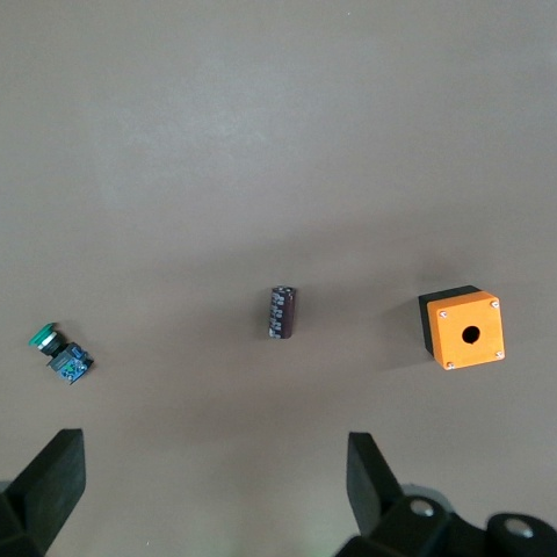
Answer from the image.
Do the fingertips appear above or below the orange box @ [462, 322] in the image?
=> The fingertips appear below the orange box @ [462, 322] in the image.
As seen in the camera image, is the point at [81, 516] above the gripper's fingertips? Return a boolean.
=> False.
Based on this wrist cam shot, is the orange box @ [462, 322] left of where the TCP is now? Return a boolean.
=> False
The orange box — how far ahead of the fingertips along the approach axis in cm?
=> Something like 34.8 centimetres.
